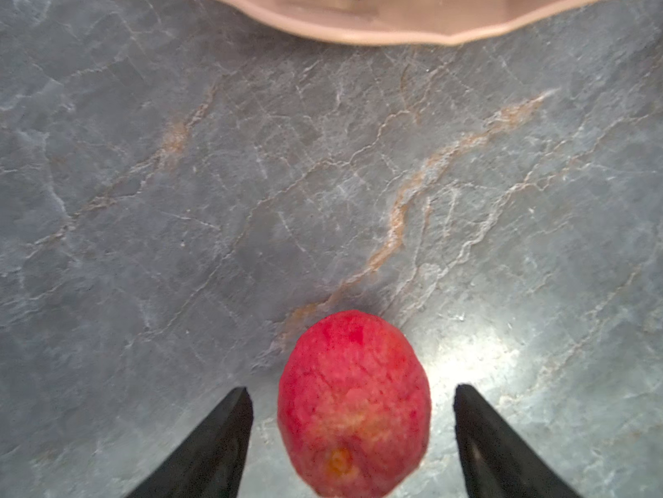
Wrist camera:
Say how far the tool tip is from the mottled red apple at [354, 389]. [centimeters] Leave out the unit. 1.0
